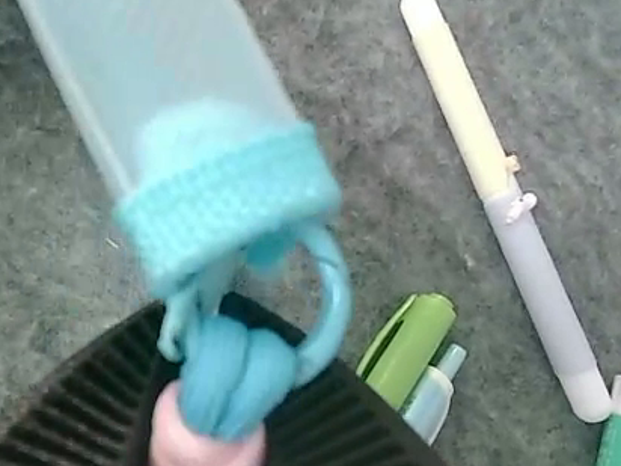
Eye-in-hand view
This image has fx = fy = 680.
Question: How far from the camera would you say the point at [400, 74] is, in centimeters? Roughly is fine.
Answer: ~22cm

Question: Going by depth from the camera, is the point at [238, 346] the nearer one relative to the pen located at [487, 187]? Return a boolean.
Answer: true

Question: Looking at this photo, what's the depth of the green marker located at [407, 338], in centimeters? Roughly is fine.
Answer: ~20cm

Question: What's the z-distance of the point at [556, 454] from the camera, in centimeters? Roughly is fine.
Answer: ~21cm

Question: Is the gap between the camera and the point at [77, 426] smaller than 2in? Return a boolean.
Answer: false

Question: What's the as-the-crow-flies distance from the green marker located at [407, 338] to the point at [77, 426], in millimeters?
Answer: ~121mm

